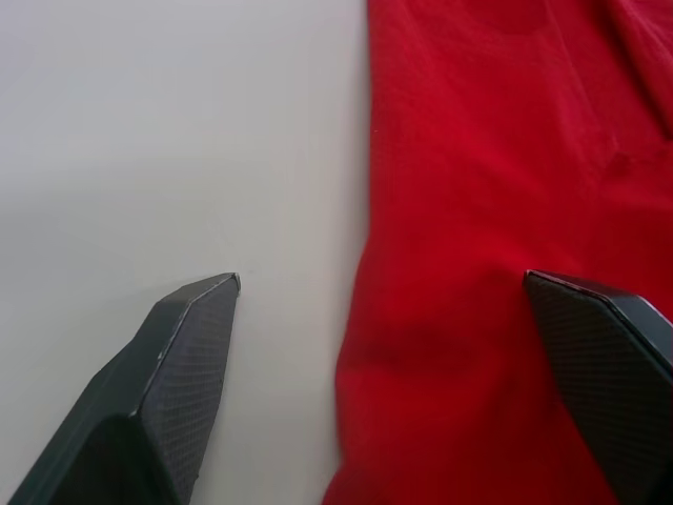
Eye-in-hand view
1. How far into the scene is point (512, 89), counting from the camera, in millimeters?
127 mm
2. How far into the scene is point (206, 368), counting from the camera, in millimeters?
74 mm
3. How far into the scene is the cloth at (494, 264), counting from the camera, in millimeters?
99 mm
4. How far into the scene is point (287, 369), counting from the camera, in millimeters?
93 mm
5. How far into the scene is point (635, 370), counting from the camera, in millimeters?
62 mm
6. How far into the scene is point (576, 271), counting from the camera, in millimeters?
104 mm
